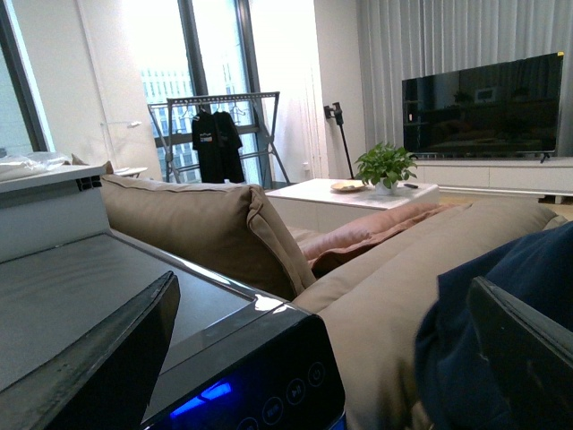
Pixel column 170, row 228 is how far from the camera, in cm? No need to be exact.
78 cm
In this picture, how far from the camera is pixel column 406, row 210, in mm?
1207 mm
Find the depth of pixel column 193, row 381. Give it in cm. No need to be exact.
22 cm
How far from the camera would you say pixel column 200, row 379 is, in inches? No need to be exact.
9 in
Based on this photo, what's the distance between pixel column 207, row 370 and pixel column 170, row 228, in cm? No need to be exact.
59 cm
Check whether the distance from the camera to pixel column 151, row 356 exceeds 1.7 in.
yep
